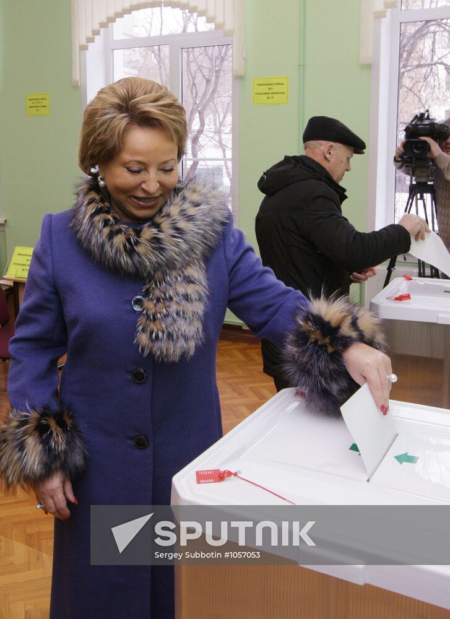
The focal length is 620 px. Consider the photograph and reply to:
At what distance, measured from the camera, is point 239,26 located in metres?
4.36

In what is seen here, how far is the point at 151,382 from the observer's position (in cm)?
117

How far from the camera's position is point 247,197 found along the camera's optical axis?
470cm

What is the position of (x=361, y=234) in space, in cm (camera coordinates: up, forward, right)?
(24, 201, 44)

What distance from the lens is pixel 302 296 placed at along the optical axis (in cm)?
119

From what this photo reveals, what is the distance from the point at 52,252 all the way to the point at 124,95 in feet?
1.03

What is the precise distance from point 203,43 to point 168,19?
15.8 inches

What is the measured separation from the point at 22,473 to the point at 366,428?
2.06 ft

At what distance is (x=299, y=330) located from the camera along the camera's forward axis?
1.11 metres

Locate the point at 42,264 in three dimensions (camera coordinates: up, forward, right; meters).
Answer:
(0.08, 1.16, -0.34)

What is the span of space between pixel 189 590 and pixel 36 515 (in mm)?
1887

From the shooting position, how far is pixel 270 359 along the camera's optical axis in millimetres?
2186

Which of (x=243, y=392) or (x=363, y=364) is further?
(x=243, y=392)

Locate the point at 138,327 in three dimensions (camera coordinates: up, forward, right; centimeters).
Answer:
(-3, 112, -15)

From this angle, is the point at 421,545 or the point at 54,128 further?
the point at 54,128

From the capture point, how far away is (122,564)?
1.22 m

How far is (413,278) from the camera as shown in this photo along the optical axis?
249 cm

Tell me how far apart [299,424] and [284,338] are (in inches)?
7.1

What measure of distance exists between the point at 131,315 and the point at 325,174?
1303 mm

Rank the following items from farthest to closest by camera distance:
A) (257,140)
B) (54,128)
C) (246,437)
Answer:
(54,128), (257,140), (246,437)

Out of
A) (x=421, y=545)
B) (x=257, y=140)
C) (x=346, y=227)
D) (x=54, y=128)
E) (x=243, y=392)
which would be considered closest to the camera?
(x=421, y=545)

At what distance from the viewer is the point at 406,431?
3.25 ft

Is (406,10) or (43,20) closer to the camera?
(406,10)
